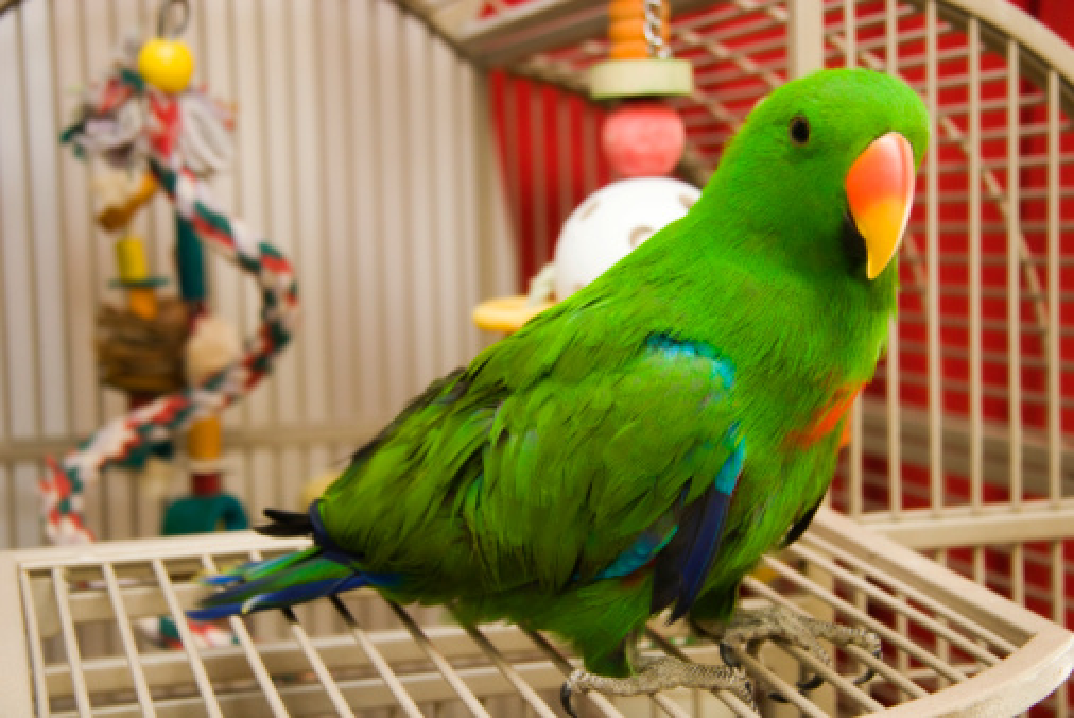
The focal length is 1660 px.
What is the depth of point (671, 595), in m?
0.578
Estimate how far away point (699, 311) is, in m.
0.580
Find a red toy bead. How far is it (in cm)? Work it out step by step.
Pixel: (644, 139)
Endpoints: (601, 143), (684, 134)
Size in the image = √((684 - 601)² + (143 - 134)²) = 83 px
Actual size ≈ 3.7 cm
Depth = focal length · actual size / size in the image = 1660 · 3.7 / 83 = 74.0 cm
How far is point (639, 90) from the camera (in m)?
0.720
